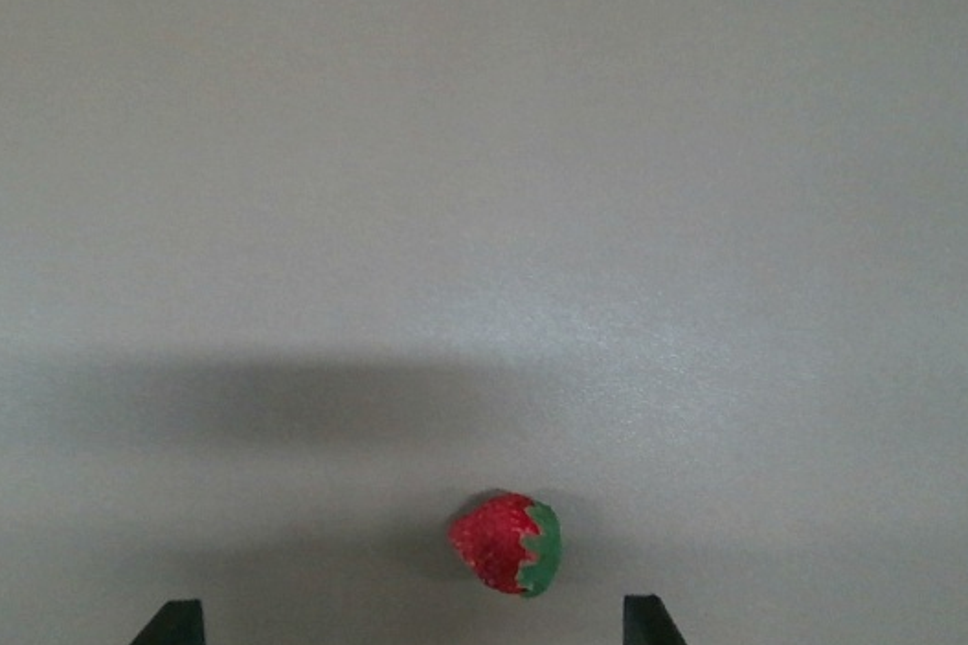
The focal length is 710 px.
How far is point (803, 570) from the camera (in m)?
0.246
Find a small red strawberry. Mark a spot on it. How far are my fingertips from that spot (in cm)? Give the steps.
Where the fingertips would meet: pixel (417, 605), depth: about 16.4 cm
Small red strawberry: pixel (509, 541), depth: about 22.6 cm
Ahead = object depth - fingertip depth = 22.6 - 16.4 = 6.2 cm
Right of the fingertips: about 2.5 cm
Down from the fingertips: about 0.2 cm
Straight-line distance = sqrt(ahead^2 + right^2 + down^2) = sqrt(6.2^2 + 2.5^2 + 0.2^2) = 6.7 cm
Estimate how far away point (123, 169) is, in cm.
25.3
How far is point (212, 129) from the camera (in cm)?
25.4
